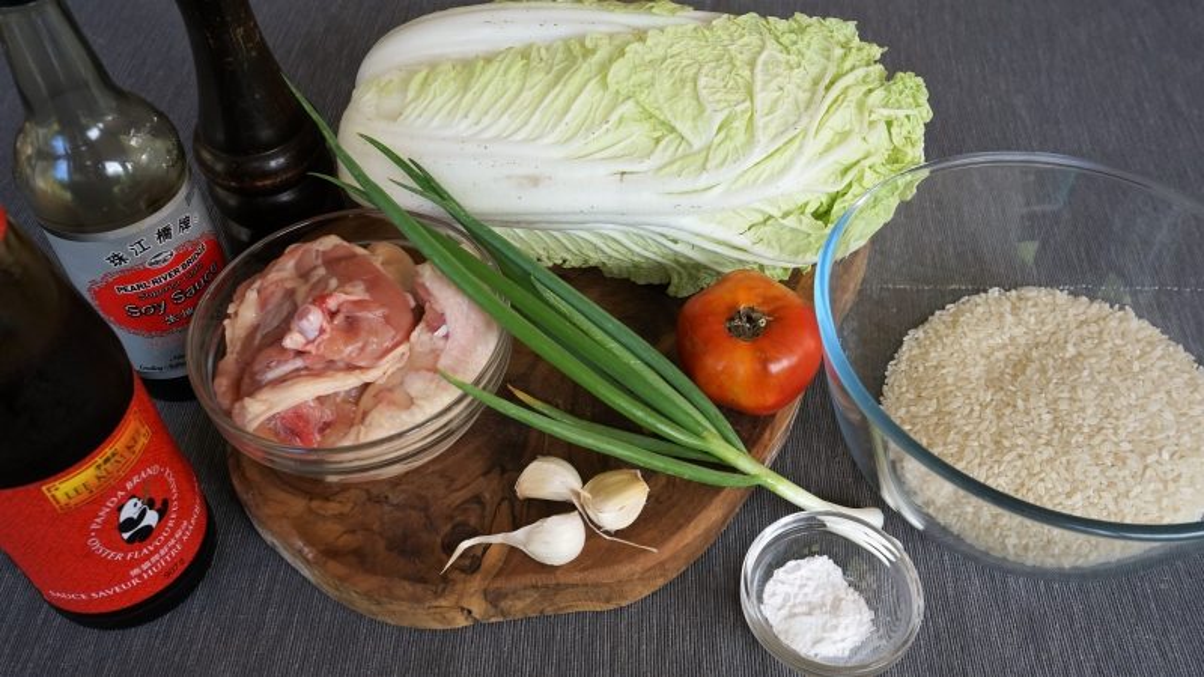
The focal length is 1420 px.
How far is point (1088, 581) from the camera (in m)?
0.667
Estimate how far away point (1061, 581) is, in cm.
66.7
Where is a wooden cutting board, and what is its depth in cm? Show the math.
Location: (477, 497)
Endpoints: (288, 560), (789, 429)
Size in the image = sqrt((789 - 288)^2 + (560 - 429)^2) = 518 px
Actual size ≈ 23.9 cm
Distance from the camera = focal length * actual size / size in the image = 1420 * 23.9 / 518 = 65.5 cm
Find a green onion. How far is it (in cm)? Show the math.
Location: (578, 351)
Endpoints: (289, 85), (881, 522)
Size in the image = sqrt((881 - 289)^2 + (522 - 85)^2) = 736 px
Actual size ≈ 33.5 cm
Distance from the camera = focal length * actual size / size in the image = 1420 * 33.5 / 736 = 64.6 cm
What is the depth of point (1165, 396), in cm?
69.3
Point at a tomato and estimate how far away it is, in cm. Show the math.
Location: (748, 342)
Endpoints: (687, 301), (810, 382)
Size in the image = sqrt((810 - 687)^2 + (382 - 301)^2) = 147 px
Actual size ≈ 7.0 cm
Distance from the camera = focal length * actual size / size in the image = 1420 * 7.0 / 147 = 67.6 cm
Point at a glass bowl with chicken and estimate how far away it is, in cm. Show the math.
Location: (340, 351)
Endpoints: (187, 348), (509, 354)
Size in the image = sqrt((509 - 187)^2 + (354 - 348)^2) = 322 px
Actual size ≈ 14.9 cm
Distance from the camera = focal length * actual size / size in the image = 1420 * 14.9 / 322 = 65.7 cm
